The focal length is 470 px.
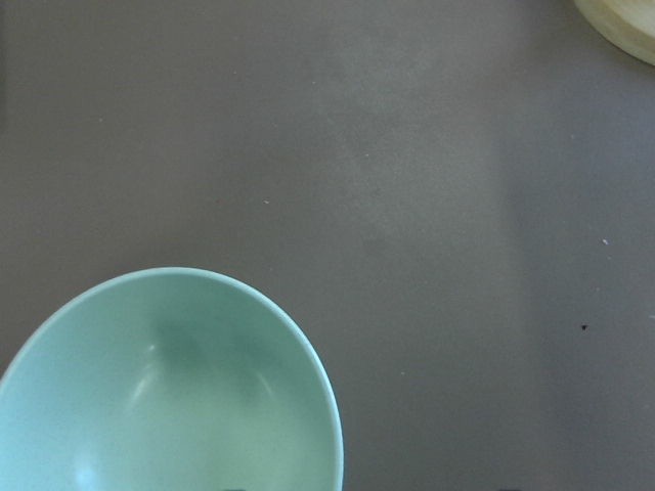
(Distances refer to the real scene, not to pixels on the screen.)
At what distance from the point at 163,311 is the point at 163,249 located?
52mm

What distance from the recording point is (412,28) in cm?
27.2

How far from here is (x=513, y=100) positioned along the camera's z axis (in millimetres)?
253

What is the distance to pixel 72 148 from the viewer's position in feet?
0.887

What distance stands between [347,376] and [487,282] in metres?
0.080

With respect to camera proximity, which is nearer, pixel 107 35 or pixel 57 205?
pixel 57 205

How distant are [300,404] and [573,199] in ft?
0.539

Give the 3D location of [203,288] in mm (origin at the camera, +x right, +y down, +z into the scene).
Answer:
(-52, 19, 197)

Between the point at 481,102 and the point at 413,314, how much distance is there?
121 mm

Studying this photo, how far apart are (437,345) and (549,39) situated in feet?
0.594

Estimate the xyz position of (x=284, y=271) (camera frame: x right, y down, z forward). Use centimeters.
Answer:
(-2.3, 1.4, 23.8)

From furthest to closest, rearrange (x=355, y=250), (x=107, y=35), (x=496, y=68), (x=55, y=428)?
1. (x=107, y=35)
2. (x=496, y=68)
3. (x=355, y=250)
4. (x=55, y=428)

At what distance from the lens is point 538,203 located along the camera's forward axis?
236mm

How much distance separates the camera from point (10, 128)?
278mm

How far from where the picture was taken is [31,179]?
0.875ft

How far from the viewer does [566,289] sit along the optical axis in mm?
222

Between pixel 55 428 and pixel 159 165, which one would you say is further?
pixel 159 165

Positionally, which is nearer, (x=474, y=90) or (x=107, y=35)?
(x=474, y=90)

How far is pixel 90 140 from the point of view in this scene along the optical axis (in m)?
0.271

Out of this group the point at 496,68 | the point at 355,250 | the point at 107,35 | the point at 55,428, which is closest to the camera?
the point at 55,428

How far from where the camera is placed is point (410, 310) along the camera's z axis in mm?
226

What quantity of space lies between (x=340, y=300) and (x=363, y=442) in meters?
0.065

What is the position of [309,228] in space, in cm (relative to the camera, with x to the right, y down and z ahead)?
(-1.0, -0.8, 24.3)
